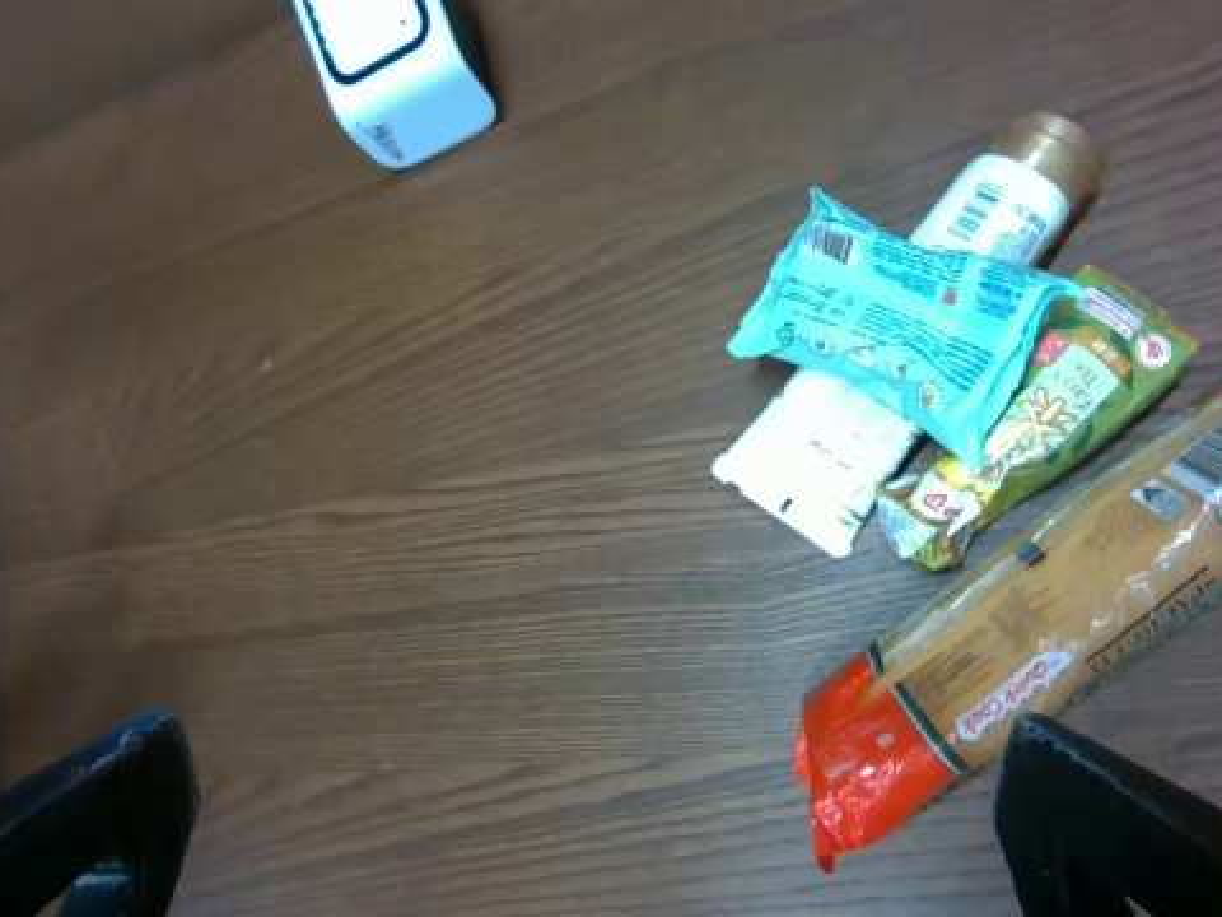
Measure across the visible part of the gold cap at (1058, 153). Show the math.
Real size ≈ 4.6 cm
Endpoints: (1010, 122), (1098, 179)
Apparent size = √((1098 - 1010)² + (179 - 122)²) = 105 px
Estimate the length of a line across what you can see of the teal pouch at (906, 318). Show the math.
Real size ≈ 11.8 cm
Endpoints: (780, 260), (1024, 374)
Apparent size = √((1024 - 780)² + (374 - 260)²) = 269 px
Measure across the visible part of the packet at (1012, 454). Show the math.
Real size ≈ 13.7 cm
Endpoints: (918, 560), (1147, 303)
Apparent size = √((1147 - 918)² + (560 - 303)²) = 344 px
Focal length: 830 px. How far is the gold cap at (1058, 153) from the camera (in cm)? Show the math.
Depth = focal length · real size / apparent size = 830 · 4.6 / 105 = 36.4 cm
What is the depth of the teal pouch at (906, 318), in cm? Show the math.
Depth = focal length · real size / apparent size = 830 · 11.8 / 269 = 36.4 cm
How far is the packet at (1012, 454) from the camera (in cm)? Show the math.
Depth = focal length · real size / apparent size = 830 · 13.7 / 344 = 33.1 cm
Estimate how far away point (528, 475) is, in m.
0.473
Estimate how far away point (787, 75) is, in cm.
45.0
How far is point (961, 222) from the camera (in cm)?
35.9
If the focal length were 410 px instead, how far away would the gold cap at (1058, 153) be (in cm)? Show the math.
Depth = focal length · real size / apparent size = 410 · 4.6 / 105 = 18.0 cm
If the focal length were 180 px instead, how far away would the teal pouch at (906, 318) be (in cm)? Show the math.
Depth = focal length · real size / apparent size = 180 · 11.8 / 269 = 7.9 cm
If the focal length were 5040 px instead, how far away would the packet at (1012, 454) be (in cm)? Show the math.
Depth = focal length · real size / apparent size = 5040 · 13.7 / 344 = 200.7 cm
